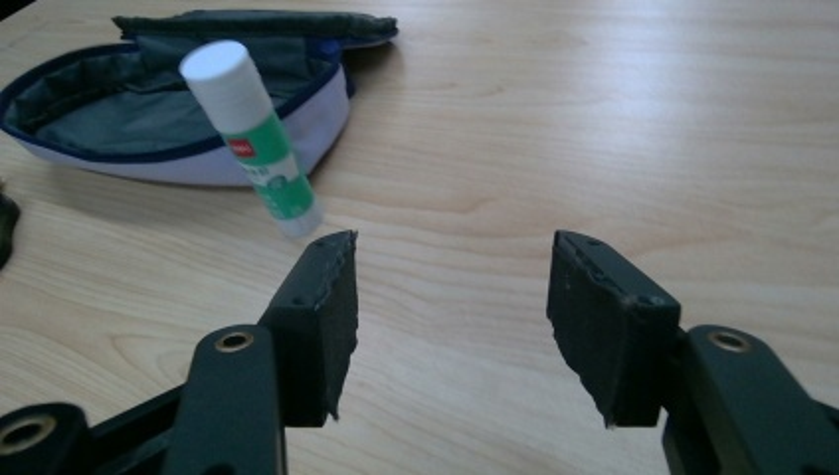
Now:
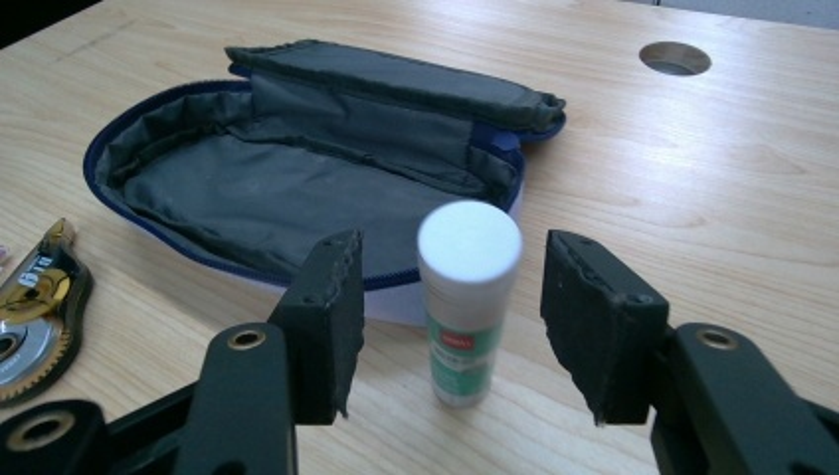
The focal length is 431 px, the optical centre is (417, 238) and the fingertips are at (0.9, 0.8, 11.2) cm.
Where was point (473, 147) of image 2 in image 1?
[311, 59]
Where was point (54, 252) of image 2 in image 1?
out of view
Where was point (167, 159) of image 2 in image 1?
[74, 112]
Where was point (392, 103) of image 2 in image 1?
[244, 36]
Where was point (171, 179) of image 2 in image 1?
[76, 124]
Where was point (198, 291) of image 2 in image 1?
[107, 203]
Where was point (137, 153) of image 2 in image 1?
[45, 108]
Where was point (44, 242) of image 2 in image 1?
out of view
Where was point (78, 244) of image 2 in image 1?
[6, 189]
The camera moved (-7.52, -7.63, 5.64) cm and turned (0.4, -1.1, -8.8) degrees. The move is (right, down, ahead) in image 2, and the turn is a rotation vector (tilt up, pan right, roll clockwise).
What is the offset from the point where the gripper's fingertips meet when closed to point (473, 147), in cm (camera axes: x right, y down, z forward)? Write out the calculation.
In image 1: (311, 59)
Lens distortion: small
Corrected for the turn = (311, 59) rotated by (-0.4, 1.1, 8.8) degrees = (348, 50)
Shift in x = 348 - 473 = -125 px
Pixels from centre = 348 - 417 = -69 px
Depth = (focal length * move right - pixels from centre * move ahead) / shift = (431 * (-7.52) - (-69) * 5.64) / (-125) = (-3241.12 - (-389.16)) / (-125) = -2851.96 / (-125) = 22.8 cm
Right of the camera = (x - centre x) * depth / focal length = (473 - 417) * 22.8 / 431 = 3.0 cm
Down from the camera = (y - centre y) * depth / focal length = (147 - 238) * 22.8 / 431 = -4.8 cm
Offset = (right, down, depth) - fingertips = (3.0, -4.8, 22.8) - (0.9, 0.8, 11.2) = (2.1, -5.6, 11.6) cm
Would closing now pinch that exact spot? no
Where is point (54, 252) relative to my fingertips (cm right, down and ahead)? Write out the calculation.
In image 1: out of view, so can't triangulate
Depth by eye ≈ 21.9 cm
Right of the camera ≈ -18.7 cm
Down from the camera ≈ 0.7 cm
Offset = (right, down, depth) - fingertips = (-18.7, 0.7, 21.9) - (0.9, 0.8, 11.2) = (-19.6, -0.1, 10.7) cm
Would closing now pinch that exact spot? no
